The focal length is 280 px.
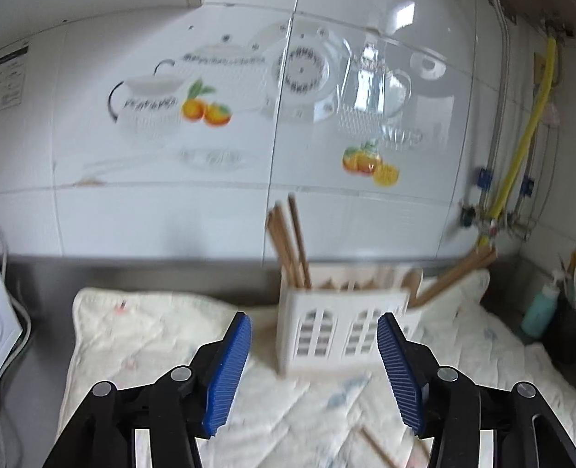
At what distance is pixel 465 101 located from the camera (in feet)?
1.268

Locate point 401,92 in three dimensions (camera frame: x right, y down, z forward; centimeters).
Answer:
(16.6, -21.6, 36.4)

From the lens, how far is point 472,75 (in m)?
0.369

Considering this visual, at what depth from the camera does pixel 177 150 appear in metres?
0.336

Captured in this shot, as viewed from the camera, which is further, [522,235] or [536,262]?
[536,262]

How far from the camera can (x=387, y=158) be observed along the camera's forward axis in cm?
40.0

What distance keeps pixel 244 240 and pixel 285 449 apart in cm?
27.9

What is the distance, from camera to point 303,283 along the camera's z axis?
28.5 cm

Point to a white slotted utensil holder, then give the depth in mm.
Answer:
(344, 331), 315 mm

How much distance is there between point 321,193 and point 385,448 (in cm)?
34.5

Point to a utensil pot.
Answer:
(563,332)

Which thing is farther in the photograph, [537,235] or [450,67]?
[537,235]

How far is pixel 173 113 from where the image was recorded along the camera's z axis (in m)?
0.317

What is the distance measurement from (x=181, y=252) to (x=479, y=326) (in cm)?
56.6

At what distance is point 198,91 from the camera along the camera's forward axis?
1.029ft

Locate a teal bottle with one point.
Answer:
(539, 313)

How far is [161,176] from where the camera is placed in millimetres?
343

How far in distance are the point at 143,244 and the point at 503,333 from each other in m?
0.671

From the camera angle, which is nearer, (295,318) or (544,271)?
(295,318)

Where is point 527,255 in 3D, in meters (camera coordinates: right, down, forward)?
(0.609, 0.049, 0.535)
